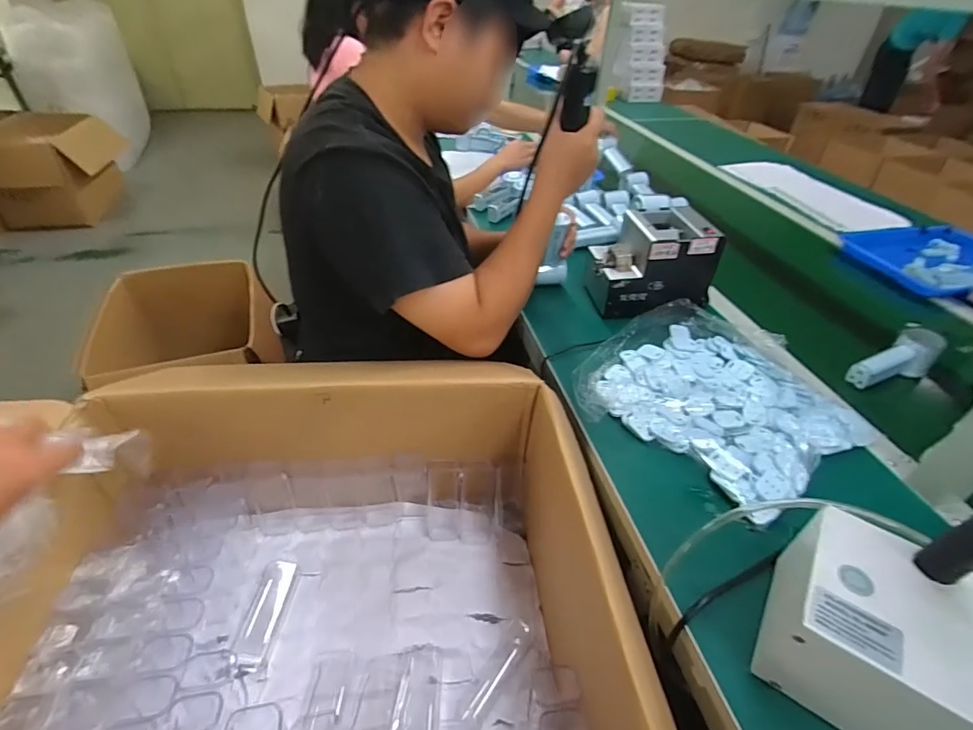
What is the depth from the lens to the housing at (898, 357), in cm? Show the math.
Opposite edges: (856, 389), (937, 332)
Actual span across the view ≈ 14.7 cm
Apparent span = sqrt((937 - 856)^2 + (389 - 332)^2) = 99 px
Focal length ≈ 470 px
Depth = focal length * actual span / apparent span = 470 * 14.7 / 99 = 69.8 cm
